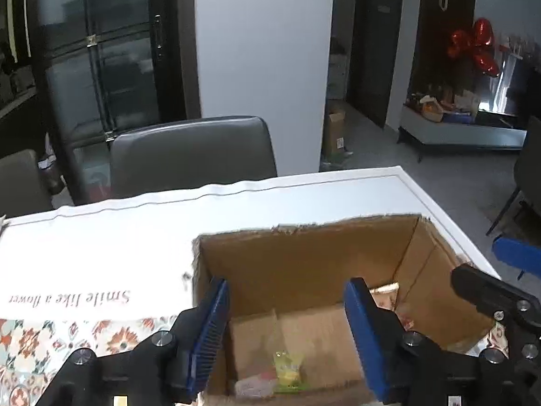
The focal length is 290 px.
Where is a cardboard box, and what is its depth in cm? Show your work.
Position in the image: (333, 140)
Edge pixels: (333, 158), (334, 103)
Apparent size = sqrt((334 - 333)^2 + (158 - 103)^2) = 55 px
Physical size ≈ 30.4 cm
Distance from the camera = focal length * physical size / apparent size = 290 * 30.4 / 55 = 160.3 cm
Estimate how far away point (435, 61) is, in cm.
199.8
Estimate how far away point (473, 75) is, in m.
2.091
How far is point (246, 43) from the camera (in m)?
1.054
